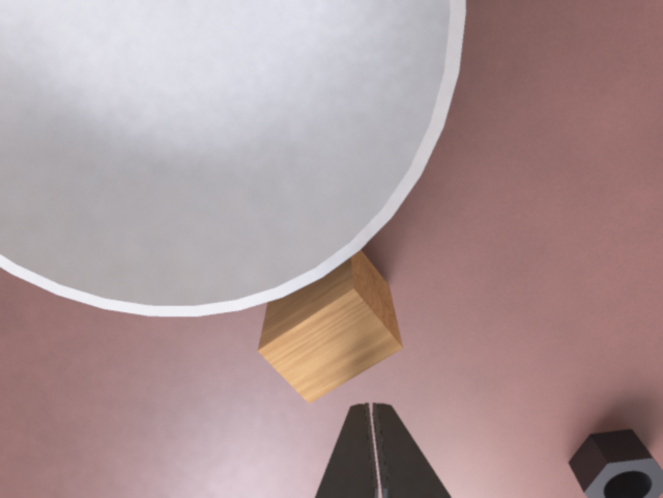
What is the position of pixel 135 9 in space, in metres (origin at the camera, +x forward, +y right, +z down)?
(0.124, -0.047, -0.057)

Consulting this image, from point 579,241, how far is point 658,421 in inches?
3.22

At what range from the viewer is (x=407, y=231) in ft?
0.502

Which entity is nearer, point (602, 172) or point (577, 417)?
point (602, 172)

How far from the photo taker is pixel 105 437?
0.610ft

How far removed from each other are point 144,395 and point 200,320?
38 millimetres

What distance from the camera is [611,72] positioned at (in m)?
0.134

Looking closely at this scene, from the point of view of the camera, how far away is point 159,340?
169 millimetres

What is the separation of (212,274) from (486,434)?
0.384 ft

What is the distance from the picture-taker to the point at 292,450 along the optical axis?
189 millimetres

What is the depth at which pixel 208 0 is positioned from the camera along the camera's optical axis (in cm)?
12.3

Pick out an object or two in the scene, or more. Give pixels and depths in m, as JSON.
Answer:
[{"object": "bowl", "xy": [211, 141], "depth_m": 0.137}, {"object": "block", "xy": [332, 328], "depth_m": 0.129}, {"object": "nut", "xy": [613, 460], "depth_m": 0.175}]

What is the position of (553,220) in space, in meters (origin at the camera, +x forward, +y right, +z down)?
(0.152, 0.065, -0.008)

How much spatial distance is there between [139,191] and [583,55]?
121mm

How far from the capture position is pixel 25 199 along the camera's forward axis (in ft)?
0.426

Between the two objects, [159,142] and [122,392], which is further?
[122,392]

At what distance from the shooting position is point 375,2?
0.379 ft

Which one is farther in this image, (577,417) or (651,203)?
(577,417)
